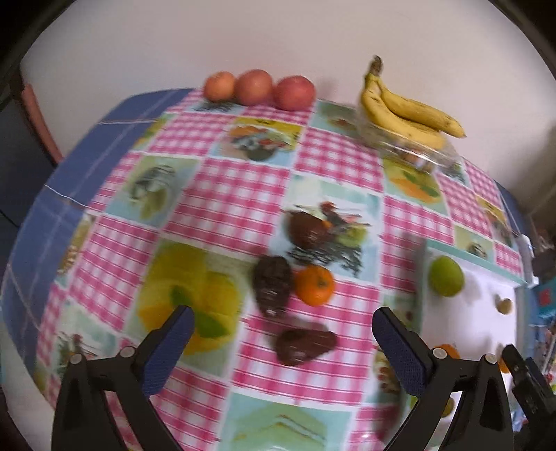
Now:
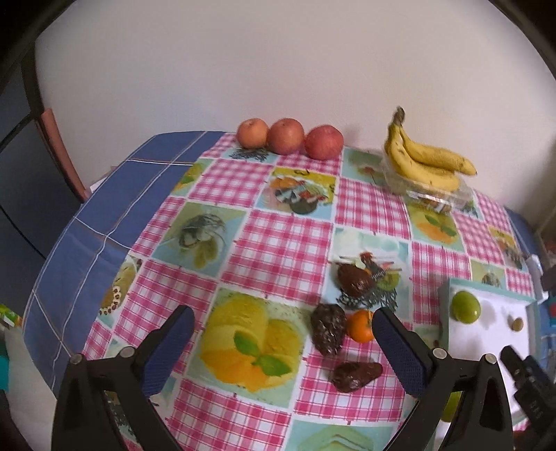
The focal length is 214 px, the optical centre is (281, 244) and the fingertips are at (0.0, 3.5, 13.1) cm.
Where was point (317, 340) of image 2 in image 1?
[258, 298]
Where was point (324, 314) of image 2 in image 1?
[265, 267]
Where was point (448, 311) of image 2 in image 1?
[424, 278]
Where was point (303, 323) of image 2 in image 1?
[244, 277]
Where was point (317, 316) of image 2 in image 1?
[258, 269]
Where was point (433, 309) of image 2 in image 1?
[406, 274]
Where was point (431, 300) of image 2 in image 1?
[404, 263]
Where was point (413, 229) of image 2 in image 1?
[387, 182]
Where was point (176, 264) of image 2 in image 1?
[124, 218]
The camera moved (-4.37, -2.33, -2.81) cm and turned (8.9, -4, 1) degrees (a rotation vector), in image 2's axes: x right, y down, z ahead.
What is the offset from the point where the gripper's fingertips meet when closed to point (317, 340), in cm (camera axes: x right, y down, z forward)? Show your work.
In image 1: (258, 298)
Lens distortion: too large to triangulate
Depth ≈ 19.6 cm
Right of the camera ≈ 3.6 cm
Down from the camera ≈ 9.6 cm
Offset = (right, down, depth) − fingertips = (3.6, 9.6, 19.6) − (0.0, 3.5, 13.1) = (3.6, 6.1, 6.5) cm
Between the fingers? no
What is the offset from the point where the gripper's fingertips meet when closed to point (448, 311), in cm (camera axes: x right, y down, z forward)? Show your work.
In image 1: (424, 278)
Lens distortion: too large to triangulate
Depth ≈ 19.0 cm
Right of the camera ≈ 20.1 cm
Down from the camera ≈ 8.1 cm
Offset = (right, down, depth) − fingertips = (20.1, 8.1, 19.0) − (0.0, 3.5, 13.1) = (20.1, 4.6, 5.9) cm
Between the fingers? no
